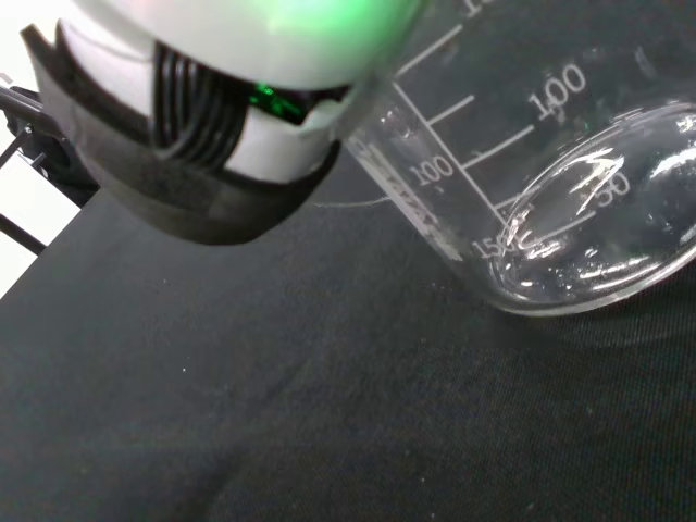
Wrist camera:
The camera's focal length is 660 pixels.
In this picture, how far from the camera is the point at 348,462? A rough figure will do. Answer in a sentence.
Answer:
It's about 145mm away.
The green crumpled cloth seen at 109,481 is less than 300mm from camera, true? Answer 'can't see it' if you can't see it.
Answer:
can't see it
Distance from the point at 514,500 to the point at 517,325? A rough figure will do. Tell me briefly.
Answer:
Estimated: 40mm.
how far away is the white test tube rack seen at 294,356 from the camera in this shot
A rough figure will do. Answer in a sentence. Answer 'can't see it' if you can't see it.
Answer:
can't see it
